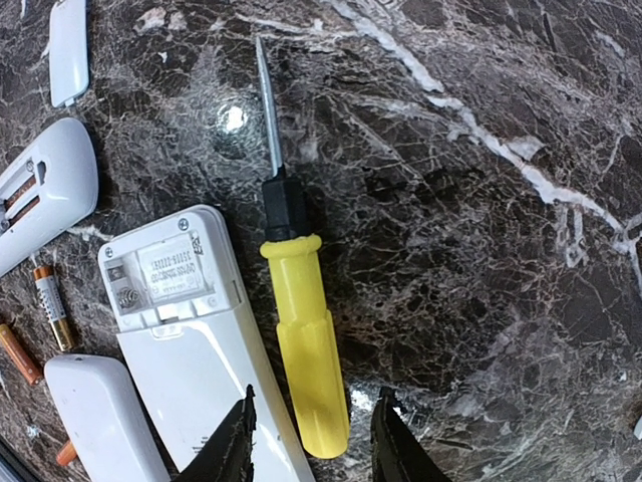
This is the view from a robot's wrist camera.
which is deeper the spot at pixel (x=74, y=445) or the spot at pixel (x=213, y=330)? The spot at pixel (x=74, y=445).
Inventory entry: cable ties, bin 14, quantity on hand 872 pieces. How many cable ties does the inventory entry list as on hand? 872 pieces
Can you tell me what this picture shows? A yellow-handled screwdriver lies on a dark, white-veined surface beside several white plastic items and some small batteries, with black gripper tips at the bottom edge.
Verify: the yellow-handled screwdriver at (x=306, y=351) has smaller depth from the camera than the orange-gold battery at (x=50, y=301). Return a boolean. True
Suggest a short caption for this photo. Tools and household bits laid out on a marbled surface.
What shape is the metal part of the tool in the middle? It is a long, thin, straight shaft.
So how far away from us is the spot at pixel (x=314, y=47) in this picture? 0.107 meters.
